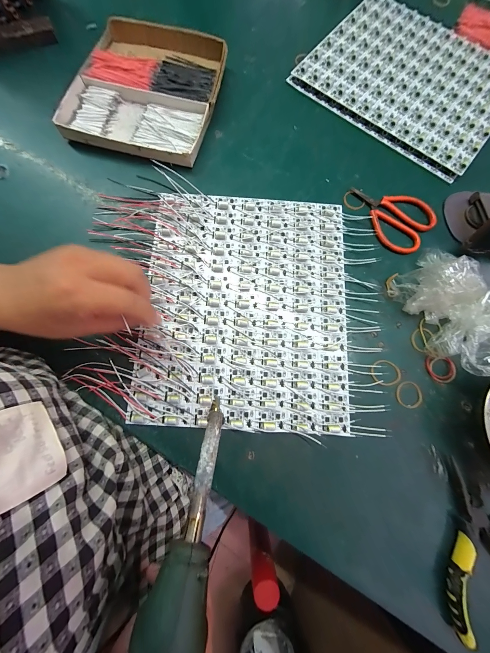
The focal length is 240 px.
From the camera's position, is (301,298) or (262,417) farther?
(301,298)

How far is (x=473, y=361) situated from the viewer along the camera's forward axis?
24.7 cm

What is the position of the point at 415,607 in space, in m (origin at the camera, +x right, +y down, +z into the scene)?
(0.160, 0.265, 0.222)

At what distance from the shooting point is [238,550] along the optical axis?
32.12 inches

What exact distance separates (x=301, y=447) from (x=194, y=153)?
385 mm

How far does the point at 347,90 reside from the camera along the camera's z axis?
13.42 inches

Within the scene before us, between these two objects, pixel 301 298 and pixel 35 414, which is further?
pixel 301 298

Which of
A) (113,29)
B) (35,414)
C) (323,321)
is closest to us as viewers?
(35,414)

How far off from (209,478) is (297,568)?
981 millimetres

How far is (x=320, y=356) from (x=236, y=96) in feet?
1.30

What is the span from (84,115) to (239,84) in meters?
0.23

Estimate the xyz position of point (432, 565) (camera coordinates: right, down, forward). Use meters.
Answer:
(0.183, 0.234, 0.231)

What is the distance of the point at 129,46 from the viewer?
36.5 cm

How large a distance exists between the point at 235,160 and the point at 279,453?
375 millimetres

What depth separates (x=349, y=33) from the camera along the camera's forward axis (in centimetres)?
36.1

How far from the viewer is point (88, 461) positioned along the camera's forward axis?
0.20m

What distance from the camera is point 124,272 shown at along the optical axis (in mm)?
184

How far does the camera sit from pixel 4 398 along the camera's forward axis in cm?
16.0

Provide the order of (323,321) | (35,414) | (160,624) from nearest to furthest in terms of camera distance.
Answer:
(160,624)
(35,414)
(323,321)

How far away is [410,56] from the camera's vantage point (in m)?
0.36

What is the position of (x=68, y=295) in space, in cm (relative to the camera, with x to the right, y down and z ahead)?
(-11.9, -2.1, 15.9)

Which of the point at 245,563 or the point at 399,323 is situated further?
the point at 245,563

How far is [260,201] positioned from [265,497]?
13.73 inches
